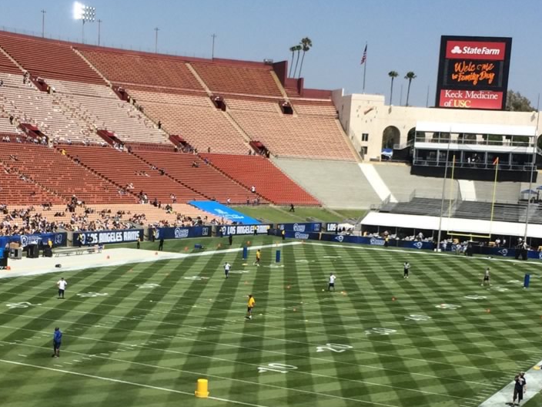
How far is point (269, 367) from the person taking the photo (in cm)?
3165

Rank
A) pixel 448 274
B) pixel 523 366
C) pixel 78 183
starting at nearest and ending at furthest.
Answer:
pixel 523 366 < pixel 448 274 < pixel 78 183

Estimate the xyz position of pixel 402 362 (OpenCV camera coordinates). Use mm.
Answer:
(5137, 6252, 33720)

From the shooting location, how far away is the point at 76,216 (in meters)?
72.1

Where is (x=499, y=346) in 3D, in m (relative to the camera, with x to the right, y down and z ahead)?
(9.84, 6.22, 37.58)

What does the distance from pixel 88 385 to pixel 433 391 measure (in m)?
11.9

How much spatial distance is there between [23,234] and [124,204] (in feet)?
58.9

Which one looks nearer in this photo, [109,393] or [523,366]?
[109,393]

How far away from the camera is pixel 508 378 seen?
32.4 m

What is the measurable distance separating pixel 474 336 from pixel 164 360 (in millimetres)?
15355

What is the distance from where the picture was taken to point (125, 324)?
37.5 metres

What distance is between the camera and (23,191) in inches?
2838

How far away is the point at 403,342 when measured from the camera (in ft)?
123

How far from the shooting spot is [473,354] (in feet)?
117

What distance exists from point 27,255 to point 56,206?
15.2 metres

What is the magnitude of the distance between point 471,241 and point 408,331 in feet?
143

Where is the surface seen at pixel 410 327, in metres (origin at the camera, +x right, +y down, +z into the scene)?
(6.58, 5.88, 40.88)

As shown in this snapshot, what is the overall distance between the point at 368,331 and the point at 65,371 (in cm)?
1529

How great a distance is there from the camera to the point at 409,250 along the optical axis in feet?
256

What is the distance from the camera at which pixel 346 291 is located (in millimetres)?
50328

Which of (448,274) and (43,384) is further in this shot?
(448,274)

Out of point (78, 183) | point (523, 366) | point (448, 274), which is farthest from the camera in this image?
point (78, 183)
